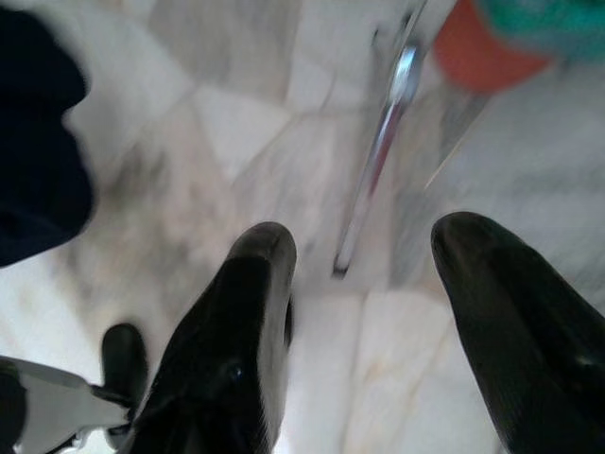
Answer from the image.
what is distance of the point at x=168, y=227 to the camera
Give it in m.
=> Approx. 0.621 metres.
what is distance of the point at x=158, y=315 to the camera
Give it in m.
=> Approx. 0.622 metres.
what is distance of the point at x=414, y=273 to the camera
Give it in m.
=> Approx. 0.603 metres.
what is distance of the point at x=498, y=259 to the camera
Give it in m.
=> Approx. 0.074 metres.
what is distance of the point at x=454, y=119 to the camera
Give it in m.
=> Approx. 0.600 metres.
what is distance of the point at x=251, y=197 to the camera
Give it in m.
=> Approx. 0.615 metres.
